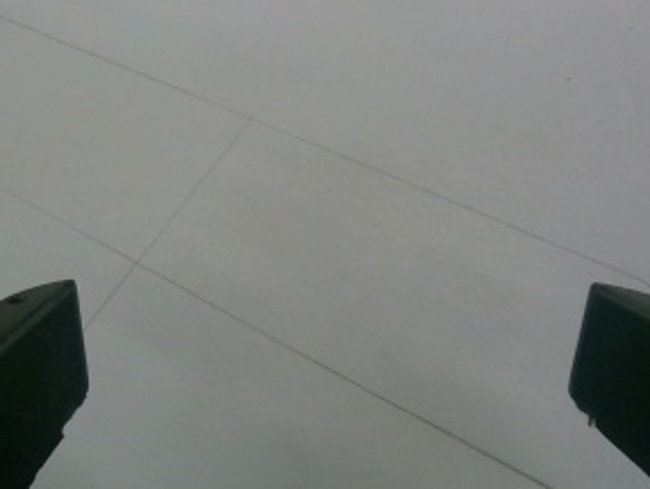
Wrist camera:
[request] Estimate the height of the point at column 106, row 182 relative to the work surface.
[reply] 0.0 centimetres
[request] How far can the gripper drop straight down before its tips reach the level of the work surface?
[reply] 8.1 centimetres
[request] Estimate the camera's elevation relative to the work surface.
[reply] 18.6 centimetres
